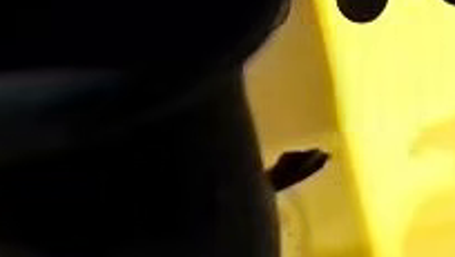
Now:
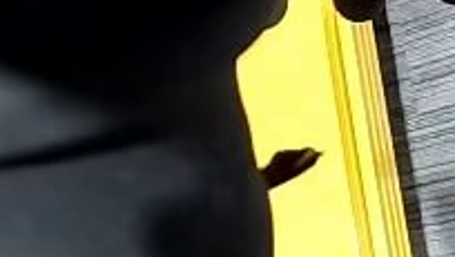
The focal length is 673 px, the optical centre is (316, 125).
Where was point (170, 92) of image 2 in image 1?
on the gripper
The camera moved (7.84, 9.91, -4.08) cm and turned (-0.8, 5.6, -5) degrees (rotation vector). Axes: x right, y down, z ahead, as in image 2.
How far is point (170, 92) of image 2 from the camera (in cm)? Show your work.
Same point in image 1: it moves with the camera, so can't triangulate
Depth: about 5.7 cm
